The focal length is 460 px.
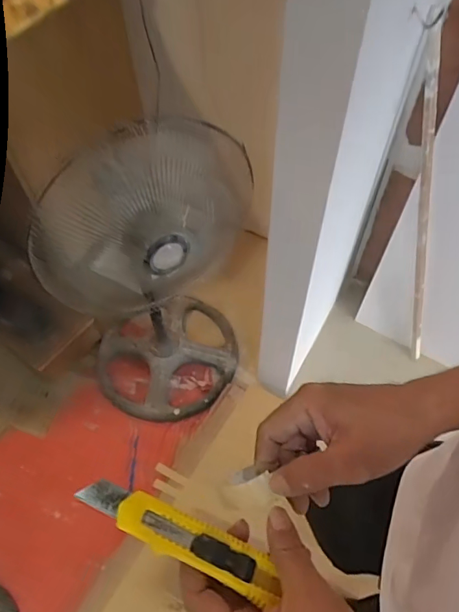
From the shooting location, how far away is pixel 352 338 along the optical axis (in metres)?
1.80

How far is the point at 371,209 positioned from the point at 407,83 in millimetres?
538

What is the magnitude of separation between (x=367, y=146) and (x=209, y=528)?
1262 mm

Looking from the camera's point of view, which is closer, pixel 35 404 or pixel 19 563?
pixel 19 563

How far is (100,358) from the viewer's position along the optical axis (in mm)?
1665

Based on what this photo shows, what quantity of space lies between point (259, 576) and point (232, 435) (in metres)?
1.26

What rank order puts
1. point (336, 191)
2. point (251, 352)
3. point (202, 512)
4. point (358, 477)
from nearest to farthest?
point (358, 477) → point (202, 512) → point (336, 191) → point (251, 352)

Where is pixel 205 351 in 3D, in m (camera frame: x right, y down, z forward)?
(-0.085, 0.161, 1.648)

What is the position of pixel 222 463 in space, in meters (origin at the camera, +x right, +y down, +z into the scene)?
(-0.025, 0.517, 1.516)

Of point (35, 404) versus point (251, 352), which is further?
point (251, 352)

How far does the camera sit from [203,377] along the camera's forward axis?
5.329ft

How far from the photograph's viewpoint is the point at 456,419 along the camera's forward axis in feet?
1.04

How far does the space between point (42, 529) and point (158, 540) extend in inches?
51.27

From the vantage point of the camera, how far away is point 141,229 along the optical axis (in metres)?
1.04

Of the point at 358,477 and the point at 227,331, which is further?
the point at 227,331

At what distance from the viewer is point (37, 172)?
4.340 feet

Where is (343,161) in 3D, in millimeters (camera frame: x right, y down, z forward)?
(341, -432, 1380)

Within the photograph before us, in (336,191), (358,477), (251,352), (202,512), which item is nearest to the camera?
(358,477)

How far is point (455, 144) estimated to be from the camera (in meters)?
1.08

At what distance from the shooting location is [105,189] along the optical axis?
1.03 meters

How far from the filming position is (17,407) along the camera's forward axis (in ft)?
5.17

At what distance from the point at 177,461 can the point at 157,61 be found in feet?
4.36

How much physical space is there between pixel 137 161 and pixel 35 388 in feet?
3.26
